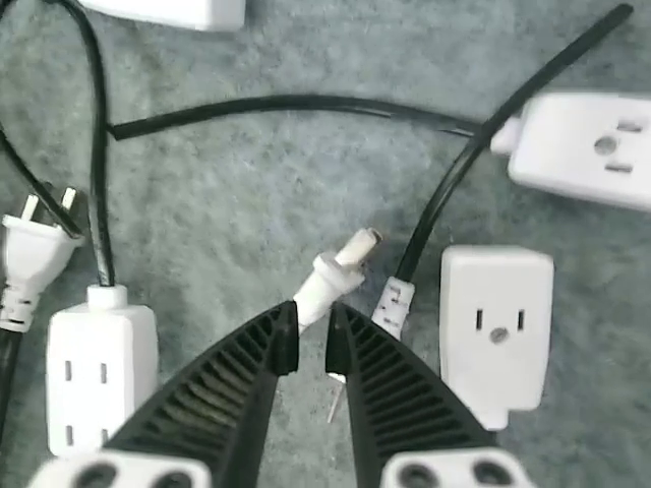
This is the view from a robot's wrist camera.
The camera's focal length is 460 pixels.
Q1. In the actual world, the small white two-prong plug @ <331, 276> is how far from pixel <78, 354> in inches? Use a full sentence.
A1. Measured point to point, the small white two-prong plug @ <331, 276> and pixel <78, 354> are 3.5 inches apart.

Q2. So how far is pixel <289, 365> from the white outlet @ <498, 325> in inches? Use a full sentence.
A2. Taking depth into account, pixel <289, 365> and the white outlet @ <498, 325> are 2.7 inches apart.

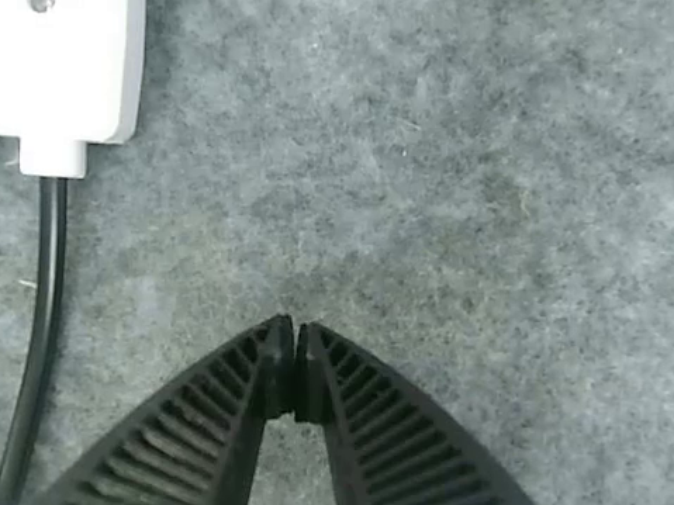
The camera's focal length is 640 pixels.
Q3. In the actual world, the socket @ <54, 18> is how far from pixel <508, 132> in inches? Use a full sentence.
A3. Measured point to point, the socket @ <54, 18> and pixel <508, 132> are 3.9 inches apart.

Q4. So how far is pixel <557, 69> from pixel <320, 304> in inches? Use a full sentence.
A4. Taking depth into account, pixel <557, 69> and pixel <320, 304> are 3.1 inches apart.

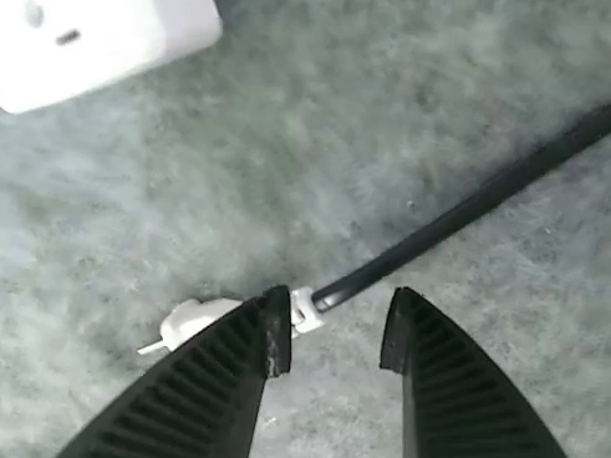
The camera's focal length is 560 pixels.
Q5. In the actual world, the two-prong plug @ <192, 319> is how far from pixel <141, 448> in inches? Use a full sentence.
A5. Measured point to point, the two-prong plug @ <192, 319> and pixel <141, 448> are 2.8 inches apart.

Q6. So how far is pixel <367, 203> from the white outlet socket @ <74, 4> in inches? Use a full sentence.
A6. Taking depth into account, pixel <367, 203> and the white outlet socket @ <74, 4> are 3.0 inches apart.

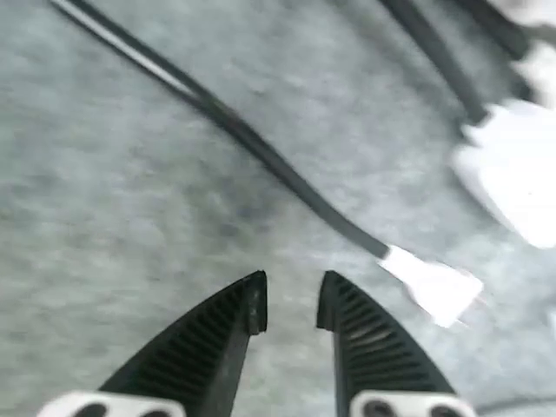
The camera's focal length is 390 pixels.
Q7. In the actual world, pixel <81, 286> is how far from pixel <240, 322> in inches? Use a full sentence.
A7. Measured point to point, pixel <81, 286> and pixel <240, 322> are 2.3 inches apart.

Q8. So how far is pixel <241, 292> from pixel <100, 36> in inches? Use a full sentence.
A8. Taking depth into account, pixel <241, 292> and pixel <100, 36> are 2.9 inches apart.

